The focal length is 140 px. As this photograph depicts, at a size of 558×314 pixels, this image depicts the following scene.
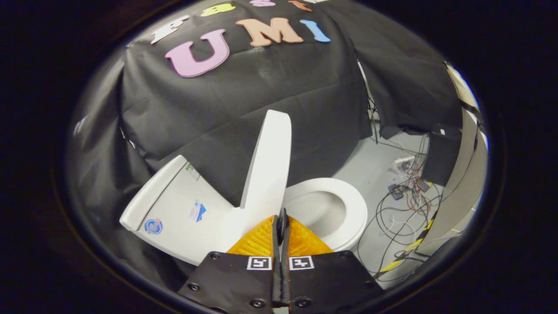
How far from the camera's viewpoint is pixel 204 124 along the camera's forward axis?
55.3 centimetres

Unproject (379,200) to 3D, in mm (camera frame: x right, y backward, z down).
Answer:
(565, -670, 252)

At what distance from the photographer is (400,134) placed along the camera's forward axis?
1.079 meters

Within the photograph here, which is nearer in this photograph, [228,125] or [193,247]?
[193,247]

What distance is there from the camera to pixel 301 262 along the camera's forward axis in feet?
0.198

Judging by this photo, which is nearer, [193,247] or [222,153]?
[193,247]

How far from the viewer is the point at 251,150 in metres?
0.684

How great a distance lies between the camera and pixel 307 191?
17.46 inches

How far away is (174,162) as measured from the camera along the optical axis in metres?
0.343

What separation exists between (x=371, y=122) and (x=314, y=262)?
1.559m

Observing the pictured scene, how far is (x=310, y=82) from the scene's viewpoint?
65.3cm

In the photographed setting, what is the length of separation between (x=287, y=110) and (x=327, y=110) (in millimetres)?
259

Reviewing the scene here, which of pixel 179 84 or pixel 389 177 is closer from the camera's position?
pixel 179 84

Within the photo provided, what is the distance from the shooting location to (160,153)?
0.477m

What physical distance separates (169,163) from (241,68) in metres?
0.552

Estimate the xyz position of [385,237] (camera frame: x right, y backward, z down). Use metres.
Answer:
(0.520, -0.479, 0.436)

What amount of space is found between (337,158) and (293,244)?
0.940 m
